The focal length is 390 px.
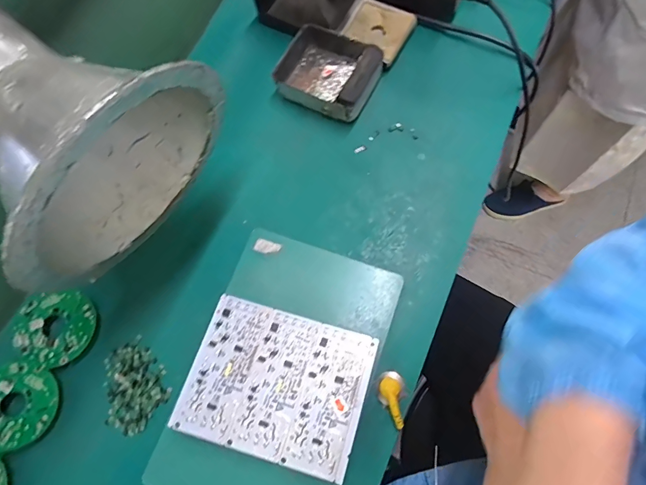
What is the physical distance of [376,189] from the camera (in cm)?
37.2

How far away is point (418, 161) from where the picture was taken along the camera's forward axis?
1.226ft

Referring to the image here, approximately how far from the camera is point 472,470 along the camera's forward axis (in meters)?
0.44

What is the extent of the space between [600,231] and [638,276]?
36.73 inches

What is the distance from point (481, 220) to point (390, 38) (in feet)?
2.62

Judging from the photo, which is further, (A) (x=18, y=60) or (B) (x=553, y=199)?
(B) (x=553, y=199)

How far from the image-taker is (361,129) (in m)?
0.39

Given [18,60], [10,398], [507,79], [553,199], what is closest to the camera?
[18,60]

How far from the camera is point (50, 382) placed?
33.5 centimetres

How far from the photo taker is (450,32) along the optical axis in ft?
1.36

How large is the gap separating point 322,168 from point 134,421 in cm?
27.2

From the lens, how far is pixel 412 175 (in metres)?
0.37

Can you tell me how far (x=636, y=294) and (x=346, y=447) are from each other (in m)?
0.22

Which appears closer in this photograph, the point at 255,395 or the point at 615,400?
the point at 615,400

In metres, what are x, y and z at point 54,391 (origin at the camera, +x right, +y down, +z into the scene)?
(-0.217, 0.122, 0.334)

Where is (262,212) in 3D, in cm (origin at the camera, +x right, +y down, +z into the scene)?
(-5.7, -2.8, 37.8)

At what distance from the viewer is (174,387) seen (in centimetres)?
33.7

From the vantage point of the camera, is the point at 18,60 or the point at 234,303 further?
the point at 234,303

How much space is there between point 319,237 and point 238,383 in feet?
0.47

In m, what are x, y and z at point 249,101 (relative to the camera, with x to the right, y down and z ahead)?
(-0.075, -0.146, 0.408)

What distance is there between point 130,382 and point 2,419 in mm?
95

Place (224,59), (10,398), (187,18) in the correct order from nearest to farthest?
(10,398) → (224,59) → (187,18)

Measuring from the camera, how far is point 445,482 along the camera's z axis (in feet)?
1.45
